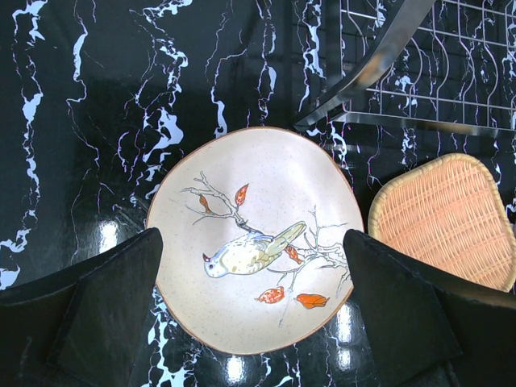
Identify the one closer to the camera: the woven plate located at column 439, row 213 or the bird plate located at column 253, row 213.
The bird plate

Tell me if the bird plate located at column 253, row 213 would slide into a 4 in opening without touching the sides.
No

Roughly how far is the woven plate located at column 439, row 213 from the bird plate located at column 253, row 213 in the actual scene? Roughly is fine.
0.26 m

